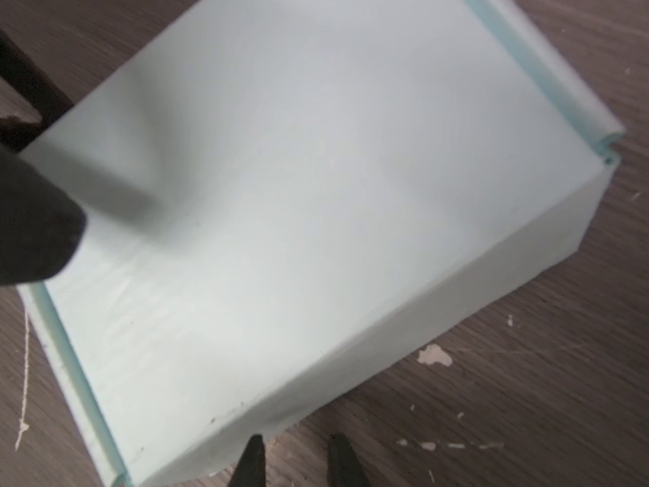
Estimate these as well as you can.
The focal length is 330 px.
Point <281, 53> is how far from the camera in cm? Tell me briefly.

Depth: 9.4 centimetres.

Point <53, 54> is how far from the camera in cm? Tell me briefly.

Depth: 15.4 centimetres.

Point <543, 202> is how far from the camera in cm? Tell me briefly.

Depth: 8.1 centimetres.

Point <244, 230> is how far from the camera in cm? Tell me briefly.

Depth: 8.6 centimetres.

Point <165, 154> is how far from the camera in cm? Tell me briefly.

Depth: 9.2 centimetres.

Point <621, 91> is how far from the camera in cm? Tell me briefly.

Depth: 12.4 centimetres.

